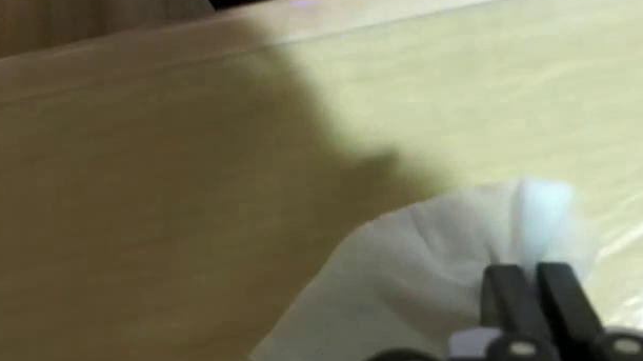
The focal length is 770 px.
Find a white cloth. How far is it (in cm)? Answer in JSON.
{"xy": [387, 299], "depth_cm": 17.9}
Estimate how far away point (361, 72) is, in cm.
20.7
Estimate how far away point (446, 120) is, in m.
0.198
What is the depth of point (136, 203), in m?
0.206
